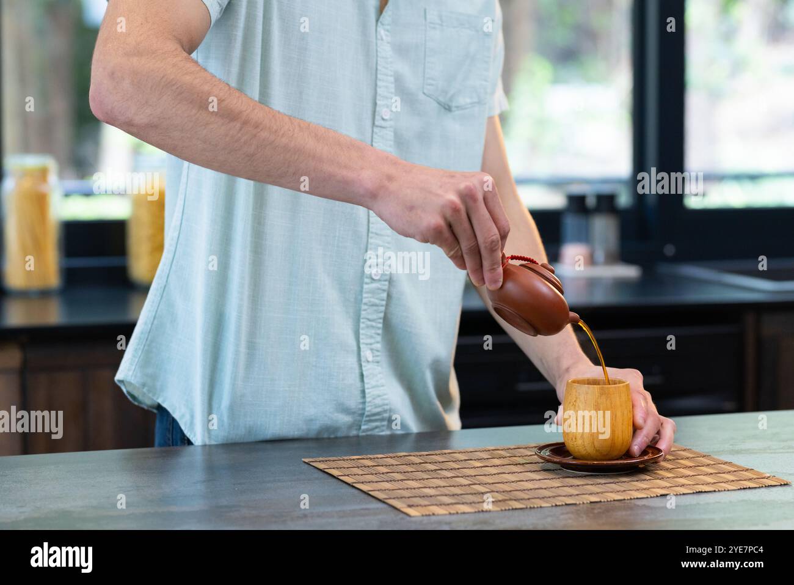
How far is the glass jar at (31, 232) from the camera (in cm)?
256.1
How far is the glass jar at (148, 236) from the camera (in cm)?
260.9
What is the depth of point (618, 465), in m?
1.175
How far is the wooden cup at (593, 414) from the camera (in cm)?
117.5
